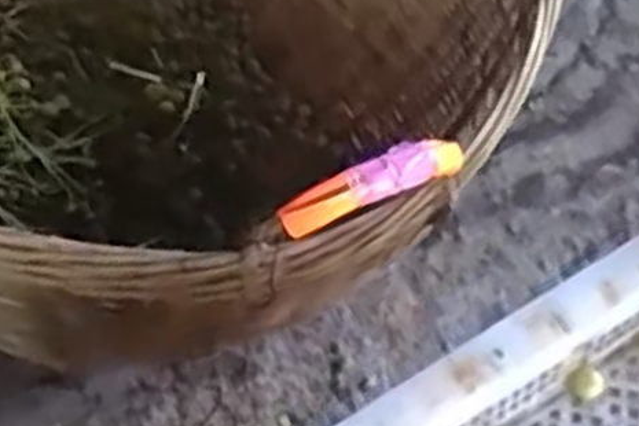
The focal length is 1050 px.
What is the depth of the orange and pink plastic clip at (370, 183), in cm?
52.8
